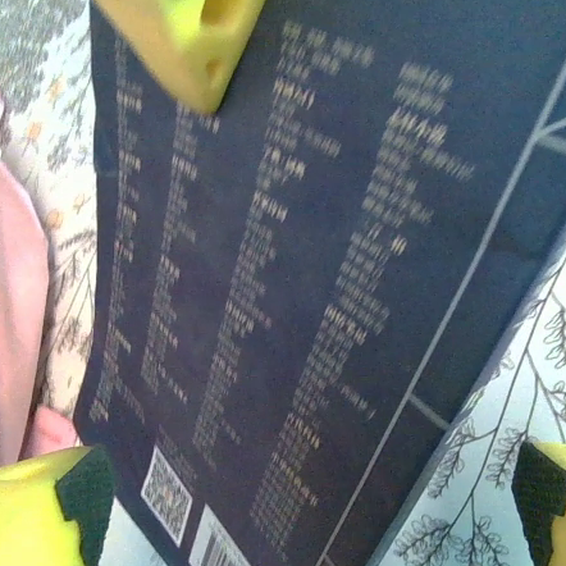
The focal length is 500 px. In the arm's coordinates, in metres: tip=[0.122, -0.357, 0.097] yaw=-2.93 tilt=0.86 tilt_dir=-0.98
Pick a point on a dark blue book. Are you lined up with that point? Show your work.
Dark blue book: at (325, 250)
Going straight down, the gripper lands at: (341, 467)
Error right in the picture ≈ 0.006 m (measured parallel to the ground, though from here the point appears left of the landing spot)
Error up in the picture ≈ 0.042 m
Picture right, in the arm's axes = (cos(yaw), sin(yaw)) = (cos(-2.93), sin(-2.93)) = (-0.978, -0.210)
Picture up, in the arm's axes = (-sin(yaw), cos(yaw)) = (0.210, -0.978)
Move = error right × picture right + error up × picture up = 0.006 × (-0.978, -0.210) + 0.042 × (0.210, -0.978) = (0.003, -0.042) m
Goal = tip + move = (0.122, -0.357) + (0.003, -0.042) = (0.125, -0.399) m
Distance to move = √(0.003² + (-0.042)²) = 0.042 m
Lined up (within 0.02 m)? 0.042 ≥ 0.02, so no
